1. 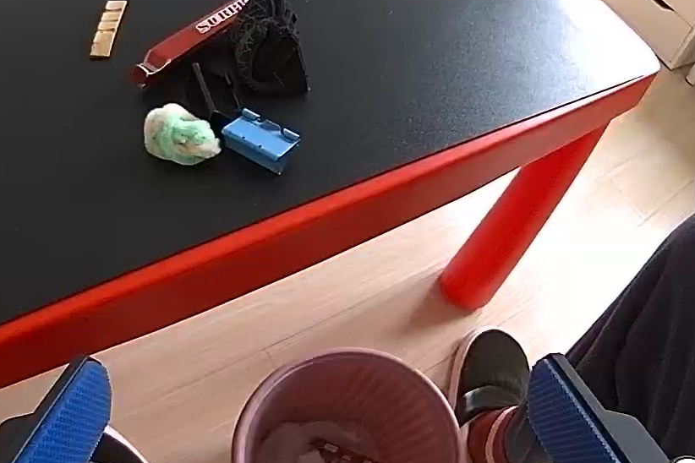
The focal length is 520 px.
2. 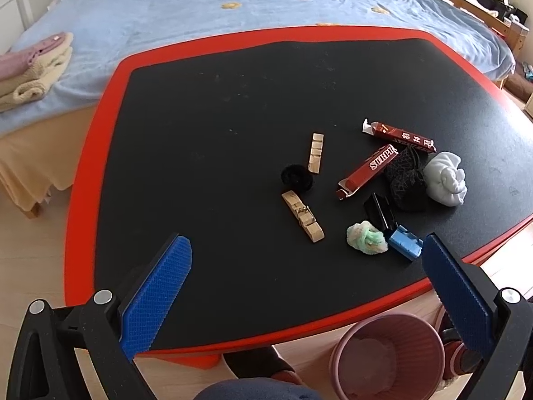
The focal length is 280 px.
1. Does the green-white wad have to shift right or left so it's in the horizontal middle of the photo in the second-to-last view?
right
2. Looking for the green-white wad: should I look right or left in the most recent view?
right
